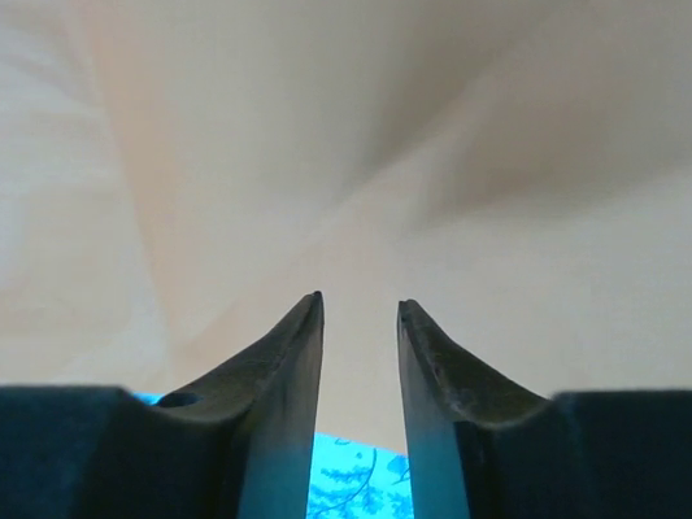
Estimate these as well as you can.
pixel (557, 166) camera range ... 14.0 cm
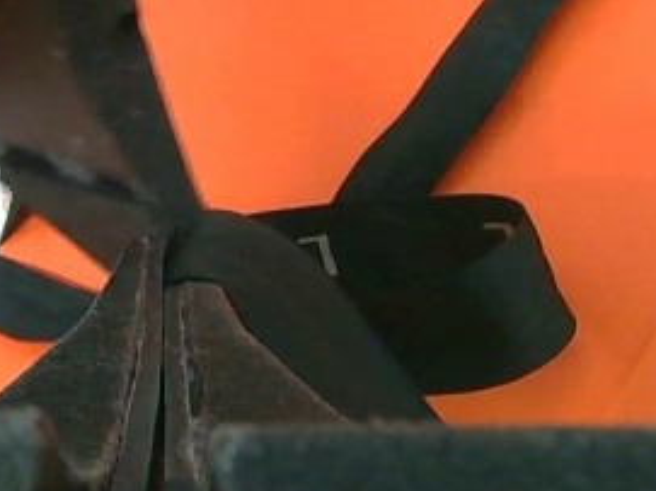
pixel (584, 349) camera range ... 21.3 cm
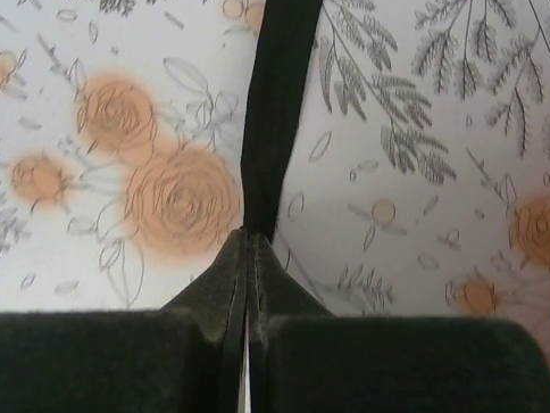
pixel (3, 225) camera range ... 16.8 cm
